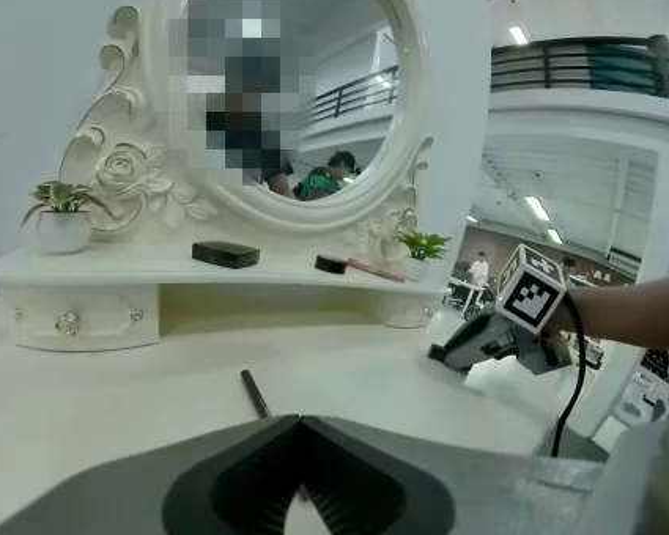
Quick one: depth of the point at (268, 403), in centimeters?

18.4

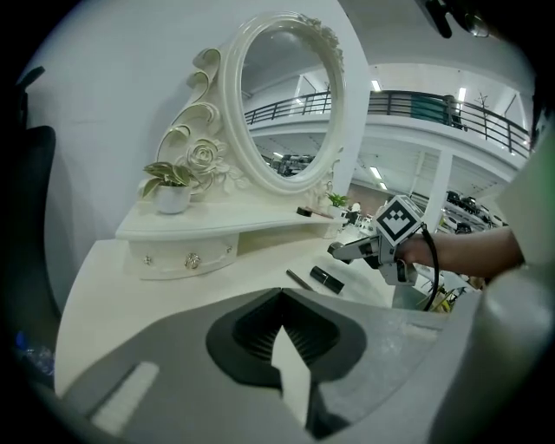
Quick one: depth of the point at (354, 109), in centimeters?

52.3

